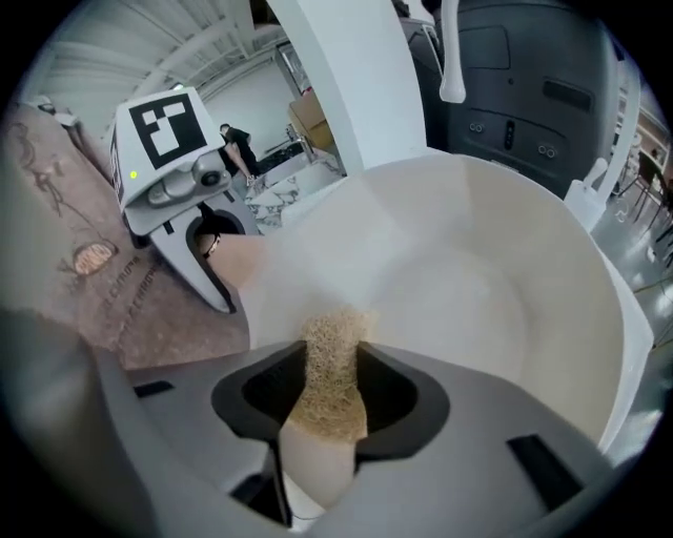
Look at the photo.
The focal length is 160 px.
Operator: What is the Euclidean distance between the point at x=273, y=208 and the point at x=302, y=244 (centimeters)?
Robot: roughly 63.5 cm
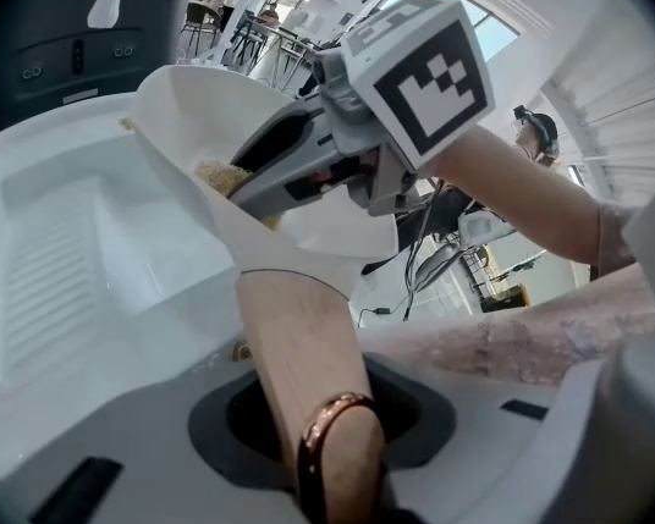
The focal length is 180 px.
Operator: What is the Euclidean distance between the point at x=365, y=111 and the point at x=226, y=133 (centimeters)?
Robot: roughly 21.4 cm
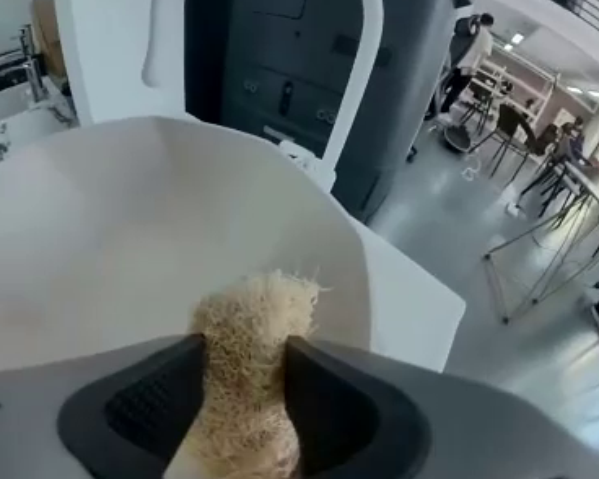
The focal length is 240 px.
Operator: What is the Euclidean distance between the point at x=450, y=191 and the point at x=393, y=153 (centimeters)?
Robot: roughly 163.0 cm
